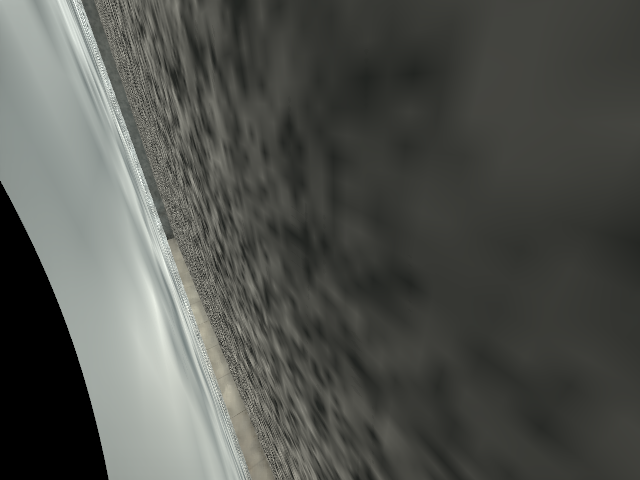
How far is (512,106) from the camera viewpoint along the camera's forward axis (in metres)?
0.078

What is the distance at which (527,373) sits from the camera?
0.098 metres

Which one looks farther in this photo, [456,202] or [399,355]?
[399,355]

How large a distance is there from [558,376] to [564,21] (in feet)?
0.337

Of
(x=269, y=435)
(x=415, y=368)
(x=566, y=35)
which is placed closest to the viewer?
(x=566, y=35)

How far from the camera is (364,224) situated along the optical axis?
5.98 inches

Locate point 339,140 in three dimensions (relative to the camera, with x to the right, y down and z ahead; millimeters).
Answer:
(11, -54, 148)

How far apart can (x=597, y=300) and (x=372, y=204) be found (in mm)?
90

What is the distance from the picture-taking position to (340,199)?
164 mm

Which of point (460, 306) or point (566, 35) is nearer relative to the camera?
point (566, 35)

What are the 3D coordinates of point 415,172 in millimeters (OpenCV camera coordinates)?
(40, -28, 113)

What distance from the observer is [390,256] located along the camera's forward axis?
14.2 centimetres

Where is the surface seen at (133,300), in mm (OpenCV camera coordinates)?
(-23, 7, 34)

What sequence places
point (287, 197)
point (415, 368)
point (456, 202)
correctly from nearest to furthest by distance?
point (456, 202) → point (415, 368) → point (287, 197)

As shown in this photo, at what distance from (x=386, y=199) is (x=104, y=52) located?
12.834 feet

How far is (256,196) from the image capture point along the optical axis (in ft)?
0.966

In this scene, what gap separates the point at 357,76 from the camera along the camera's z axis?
12.4cm

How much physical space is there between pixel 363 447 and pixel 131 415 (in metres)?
0.301

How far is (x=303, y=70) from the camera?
6.16 inches

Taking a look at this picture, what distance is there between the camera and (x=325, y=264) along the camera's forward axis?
20.6cm

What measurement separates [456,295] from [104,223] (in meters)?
0.119
